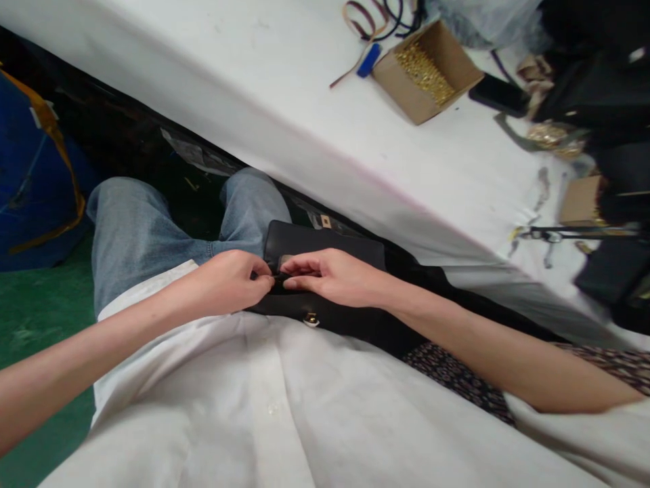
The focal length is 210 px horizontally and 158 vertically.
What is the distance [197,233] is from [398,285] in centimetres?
92.1

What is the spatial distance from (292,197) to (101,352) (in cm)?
102.6

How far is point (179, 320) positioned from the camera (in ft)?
0.485

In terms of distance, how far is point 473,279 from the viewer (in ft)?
2.282

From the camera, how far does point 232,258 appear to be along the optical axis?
0.685ft

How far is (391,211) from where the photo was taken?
47.7 cm

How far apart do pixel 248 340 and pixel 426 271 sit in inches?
52.97

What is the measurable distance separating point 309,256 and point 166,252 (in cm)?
26.4

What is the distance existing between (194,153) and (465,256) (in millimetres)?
1044

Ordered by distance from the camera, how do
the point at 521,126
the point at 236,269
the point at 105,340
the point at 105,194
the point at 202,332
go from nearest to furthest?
the point at 105,340 → the point at 236,269 → the point at 202,332 → the point at 105,194 → the point at 521,126

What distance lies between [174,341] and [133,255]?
0.193 m

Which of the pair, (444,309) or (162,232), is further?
(162,232)

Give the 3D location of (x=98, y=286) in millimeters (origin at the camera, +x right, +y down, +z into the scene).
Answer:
(-366, 94, 254)

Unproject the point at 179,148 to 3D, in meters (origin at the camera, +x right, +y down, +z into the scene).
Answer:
(-0.611, -0.548, 0.755)

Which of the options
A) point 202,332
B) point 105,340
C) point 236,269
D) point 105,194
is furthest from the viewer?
point 105,194

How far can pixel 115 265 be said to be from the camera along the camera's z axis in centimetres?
25.9

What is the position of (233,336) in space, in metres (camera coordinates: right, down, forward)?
(-0.117, 0.160, 0.252)

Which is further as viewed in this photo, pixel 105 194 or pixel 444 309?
pixel 105 194

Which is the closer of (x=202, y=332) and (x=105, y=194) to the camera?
(x=202, y=332)

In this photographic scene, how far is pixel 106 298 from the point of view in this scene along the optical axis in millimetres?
252

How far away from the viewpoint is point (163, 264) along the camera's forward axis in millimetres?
311

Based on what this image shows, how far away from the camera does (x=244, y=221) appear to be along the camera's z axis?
386 millimetres

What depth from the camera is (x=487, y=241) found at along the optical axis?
533 mm
